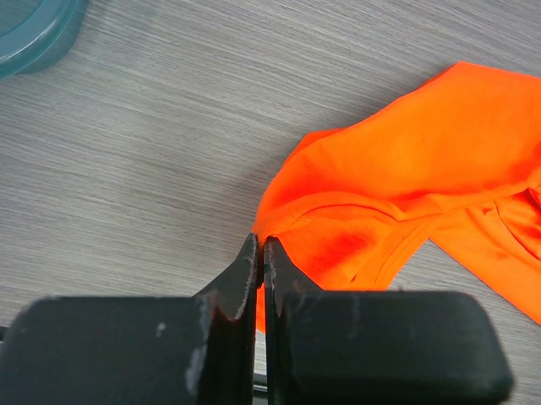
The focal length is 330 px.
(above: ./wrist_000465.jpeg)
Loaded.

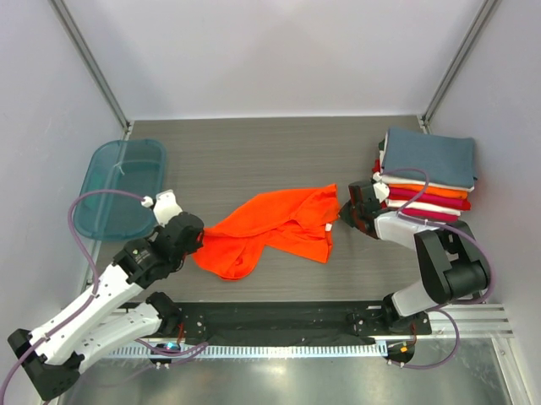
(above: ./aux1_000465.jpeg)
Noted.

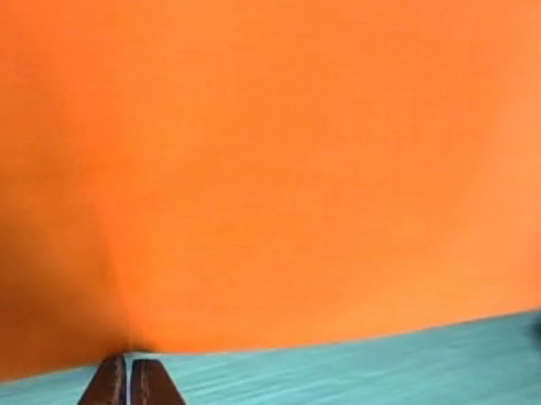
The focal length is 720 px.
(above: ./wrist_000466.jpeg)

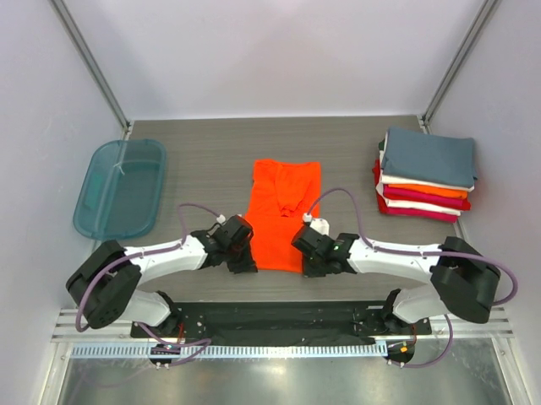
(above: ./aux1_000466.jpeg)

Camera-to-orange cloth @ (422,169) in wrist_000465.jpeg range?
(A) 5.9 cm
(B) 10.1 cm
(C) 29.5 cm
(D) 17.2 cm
(C) 29.5 cm

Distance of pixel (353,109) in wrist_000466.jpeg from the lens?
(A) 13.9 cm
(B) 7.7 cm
(A) 13.9 cm

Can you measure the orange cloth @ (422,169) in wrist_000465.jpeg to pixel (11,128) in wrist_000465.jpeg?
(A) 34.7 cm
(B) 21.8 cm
(A) 34.7 cm

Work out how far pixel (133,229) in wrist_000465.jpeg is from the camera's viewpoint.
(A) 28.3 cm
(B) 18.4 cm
(A) 28.3 cm

